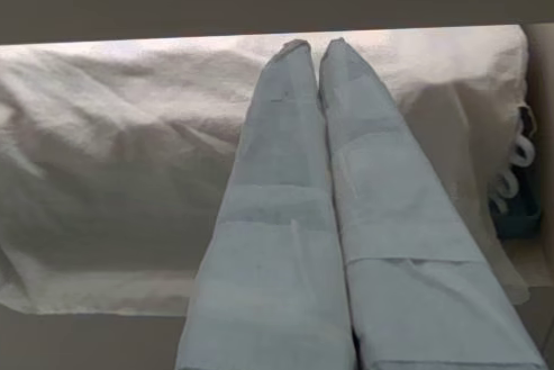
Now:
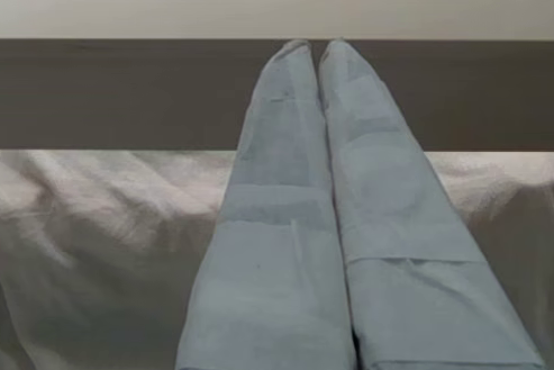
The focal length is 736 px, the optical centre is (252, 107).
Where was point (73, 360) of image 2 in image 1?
[49, 262]
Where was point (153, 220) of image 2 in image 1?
[110, 132]
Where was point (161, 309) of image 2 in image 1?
[123, 213]
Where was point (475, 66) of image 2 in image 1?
out of view
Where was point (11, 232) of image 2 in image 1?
out of view
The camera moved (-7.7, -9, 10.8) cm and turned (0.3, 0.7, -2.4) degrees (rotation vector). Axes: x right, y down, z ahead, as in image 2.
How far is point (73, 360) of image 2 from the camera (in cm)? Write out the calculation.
Same point in image 1: (49, 262)
Lens distortion: small
Without the rotation = (49, 262) rotated by (-0.3, -0.7, 2.4) degrees = (33, 258)
Disparity in y = 258 - 360 = -102 px
Pixels from centre = 258 - 107 = 151 px
Depth = (focal length · move down - pixels from centre · move ahead) / disparity = (736 · (-9) - 151 · 10.8) / (-102) = (-6624 - 1630.8) / (-102) = -8254.8 / (-102) = 80.9 cm
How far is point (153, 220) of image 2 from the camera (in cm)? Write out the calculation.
Same point in image 1: (110, 132)
Lens distortion: small
Without the rotation = (110, 132) rotated by (-0.3, -0.7, 2.4) degrees = (100, 130)
Disparity in y = 130 - 220 = -90 px
Pixels from centre = 130 - 107 = 23 px
Depth = (focal length · move down - pixels from centre · move ahead) / disparity = (736 · (-9) - 23 · 10.8) / (-90) = (-6624 - 248.4) / (-90) = -6872.4 / (-90) = 76.4 cm
